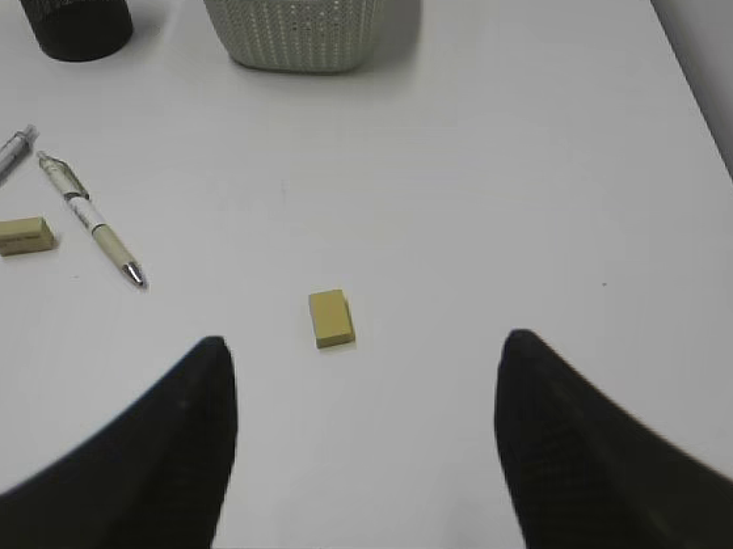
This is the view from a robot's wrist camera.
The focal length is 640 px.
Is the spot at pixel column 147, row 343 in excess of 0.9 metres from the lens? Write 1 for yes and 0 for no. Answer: 0
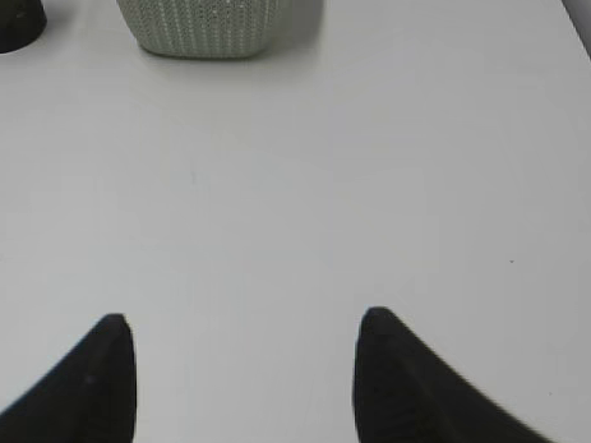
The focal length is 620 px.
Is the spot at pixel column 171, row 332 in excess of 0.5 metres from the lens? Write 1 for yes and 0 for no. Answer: 0
